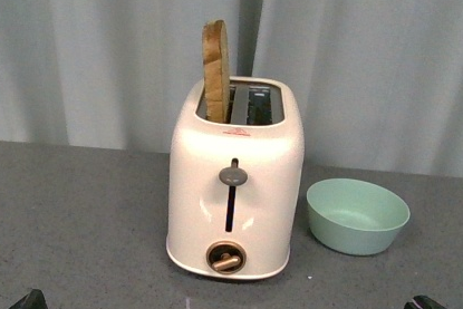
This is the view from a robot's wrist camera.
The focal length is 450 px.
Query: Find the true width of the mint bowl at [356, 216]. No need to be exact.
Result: around 0.12 m
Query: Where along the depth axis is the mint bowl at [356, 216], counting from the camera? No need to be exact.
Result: around 0.59 m
